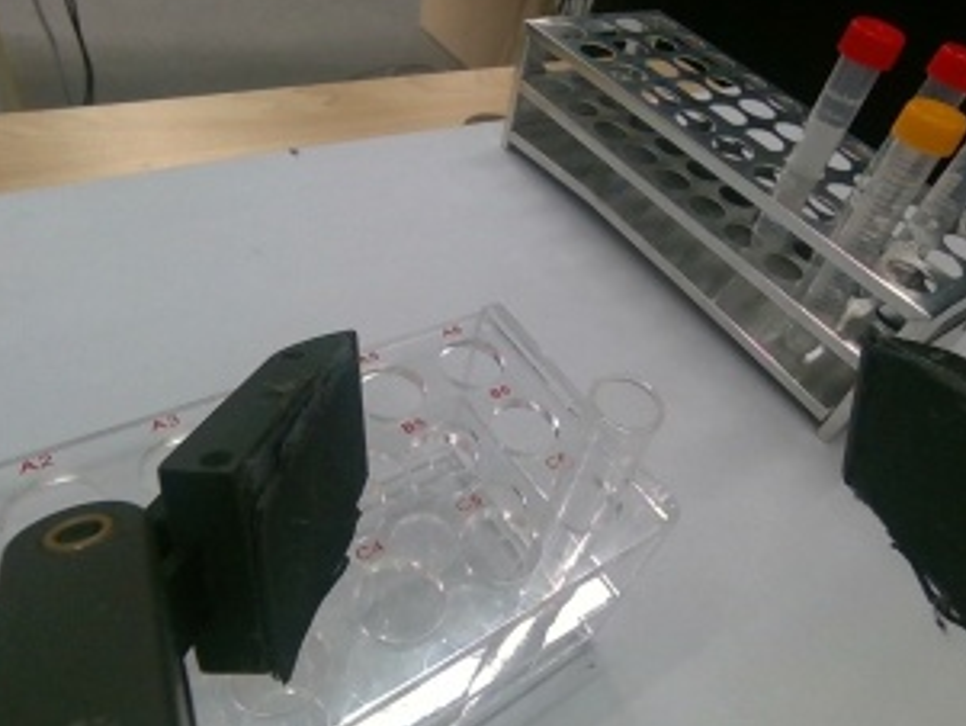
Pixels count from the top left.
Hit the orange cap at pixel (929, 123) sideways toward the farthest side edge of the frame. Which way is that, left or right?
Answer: left
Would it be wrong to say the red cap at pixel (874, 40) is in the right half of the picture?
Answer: no
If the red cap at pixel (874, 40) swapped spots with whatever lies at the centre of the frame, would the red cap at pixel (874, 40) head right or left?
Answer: left
